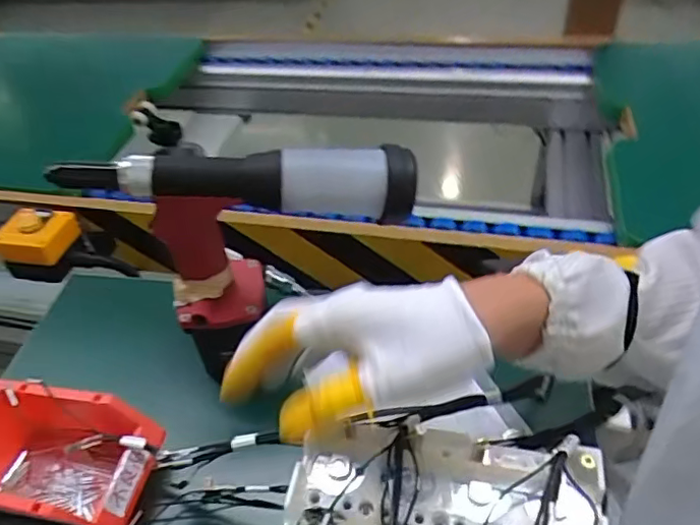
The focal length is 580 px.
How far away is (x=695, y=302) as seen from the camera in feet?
1.239

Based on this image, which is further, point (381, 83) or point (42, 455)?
point (381, 83)

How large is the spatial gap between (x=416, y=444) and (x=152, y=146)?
2.840 ft

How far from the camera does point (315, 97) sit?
1.157 metres

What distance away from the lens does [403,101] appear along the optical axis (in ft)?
3.638

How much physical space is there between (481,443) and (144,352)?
547mm

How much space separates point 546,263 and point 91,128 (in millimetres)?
946

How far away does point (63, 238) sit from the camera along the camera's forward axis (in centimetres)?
79.4

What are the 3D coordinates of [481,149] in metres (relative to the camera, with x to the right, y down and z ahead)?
(0.276, -0.238, 1.238)

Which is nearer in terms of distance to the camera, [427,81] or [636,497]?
[636,497]

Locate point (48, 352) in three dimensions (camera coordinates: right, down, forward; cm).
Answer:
(-38.4, 11.5, 72.8)

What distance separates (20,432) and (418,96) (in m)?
0.847

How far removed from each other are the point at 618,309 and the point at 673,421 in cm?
6.3

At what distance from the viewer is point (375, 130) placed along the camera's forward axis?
1.180m

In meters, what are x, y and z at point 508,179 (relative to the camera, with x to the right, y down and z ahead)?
(0.338, -0.178, 1.265)

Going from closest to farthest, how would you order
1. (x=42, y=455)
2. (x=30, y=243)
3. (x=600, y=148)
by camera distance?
(x=42, y=455) → (x=30, y=243) → (x=600, y=148)

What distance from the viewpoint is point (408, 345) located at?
30.6 centimetres

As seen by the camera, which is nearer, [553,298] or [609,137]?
[553,298]

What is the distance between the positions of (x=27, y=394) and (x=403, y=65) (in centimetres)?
83.8

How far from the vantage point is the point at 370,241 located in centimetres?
70.4

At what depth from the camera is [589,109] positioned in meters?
1.009

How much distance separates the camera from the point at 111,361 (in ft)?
2.516

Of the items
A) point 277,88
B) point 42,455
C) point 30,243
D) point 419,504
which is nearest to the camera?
point 419,504
